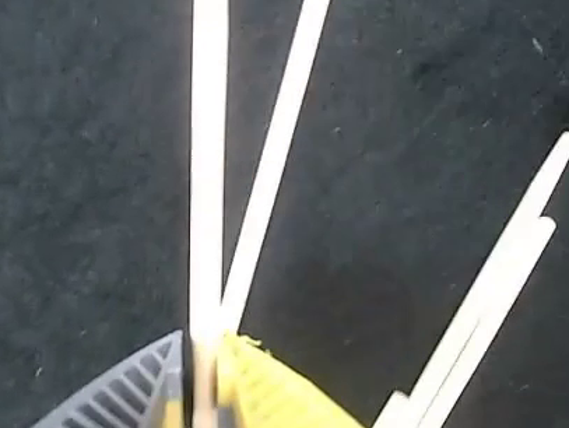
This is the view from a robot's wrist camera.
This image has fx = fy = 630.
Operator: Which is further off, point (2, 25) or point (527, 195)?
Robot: point (527, 195)
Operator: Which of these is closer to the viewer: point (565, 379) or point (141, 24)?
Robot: point (141, 24)
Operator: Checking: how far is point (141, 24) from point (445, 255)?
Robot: about 0.096 m
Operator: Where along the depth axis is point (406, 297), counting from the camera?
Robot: about 0.171 m
